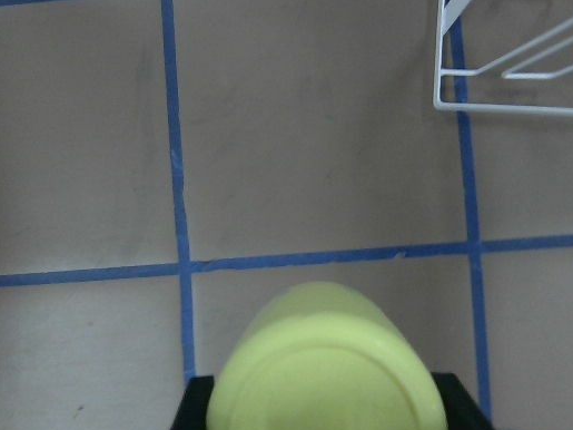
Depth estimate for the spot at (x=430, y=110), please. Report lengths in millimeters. 425mm
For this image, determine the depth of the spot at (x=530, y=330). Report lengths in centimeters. 41.9cm
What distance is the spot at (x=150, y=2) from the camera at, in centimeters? 43.4cm
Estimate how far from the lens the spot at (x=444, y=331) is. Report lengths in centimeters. 42.1cm
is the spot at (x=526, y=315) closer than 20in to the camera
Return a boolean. True
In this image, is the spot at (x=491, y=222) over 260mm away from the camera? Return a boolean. True
